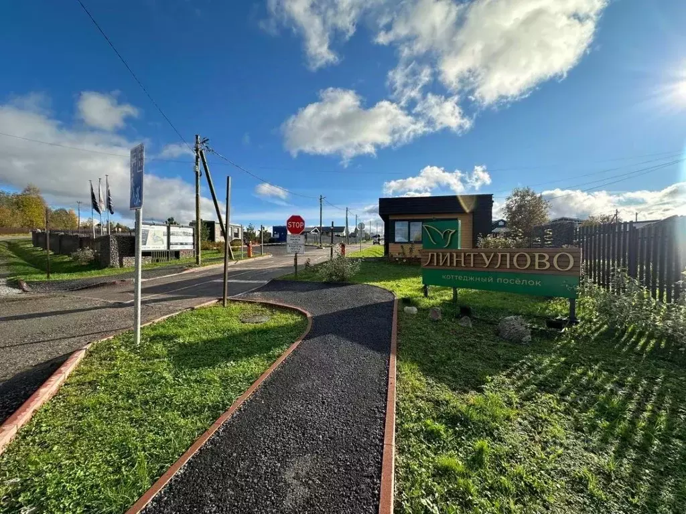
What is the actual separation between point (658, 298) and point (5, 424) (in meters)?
9.59

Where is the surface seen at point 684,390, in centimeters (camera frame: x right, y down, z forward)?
(386, 151, 323)

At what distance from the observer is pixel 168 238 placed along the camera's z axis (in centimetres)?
1983

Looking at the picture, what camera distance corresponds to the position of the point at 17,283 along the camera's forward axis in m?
11.8

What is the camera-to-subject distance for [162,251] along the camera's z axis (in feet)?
64.2

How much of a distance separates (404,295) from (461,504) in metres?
6.23

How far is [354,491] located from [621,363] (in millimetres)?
4215

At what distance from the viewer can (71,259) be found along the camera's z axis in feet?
68.7

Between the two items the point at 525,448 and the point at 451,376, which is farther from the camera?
the point at 451,376

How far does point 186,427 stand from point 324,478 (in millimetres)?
1409

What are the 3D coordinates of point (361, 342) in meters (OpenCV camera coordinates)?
(0.30, 1.41, 4.73)

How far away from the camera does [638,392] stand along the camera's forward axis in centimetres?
320

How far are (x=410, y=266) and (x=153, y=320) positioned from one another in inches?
460

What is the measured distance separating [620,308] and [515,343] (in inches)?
85.1

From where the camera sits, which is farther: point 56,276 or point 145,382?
point 56,276

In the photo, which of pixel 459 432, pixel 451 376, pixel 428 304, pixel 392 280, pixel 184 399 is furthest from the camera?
pixel 392 280

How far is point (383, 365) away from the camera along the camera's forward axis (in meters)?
3.85

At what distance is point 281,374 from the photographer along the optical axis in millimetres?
3594

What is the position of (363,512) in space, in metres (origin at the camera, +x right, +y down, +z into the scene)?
(0.13, 1.61, 1.80)

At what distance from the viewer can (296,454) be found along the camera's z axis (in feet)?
7.47

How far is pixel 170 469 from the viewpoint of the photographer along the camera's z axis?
6.90ft

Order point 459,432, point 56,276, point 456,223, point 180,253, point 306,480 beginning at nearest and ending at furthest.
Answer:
point 306,480 → point 459,432 → point 456,223 → point 56,276 → point 180,253

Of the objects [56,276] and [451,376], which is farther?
[56,276]
